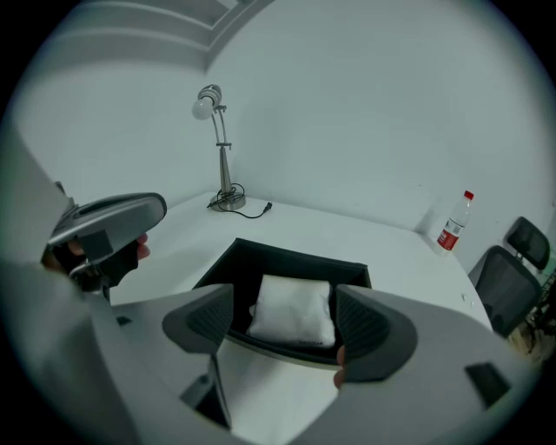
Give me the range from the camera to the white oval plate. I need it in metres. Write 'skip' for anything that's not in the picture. skip
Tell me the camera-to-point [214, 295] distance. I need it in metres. Approx. 0.066 m
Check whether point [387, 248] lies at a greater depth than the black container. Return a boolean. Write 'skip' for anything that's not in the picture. True
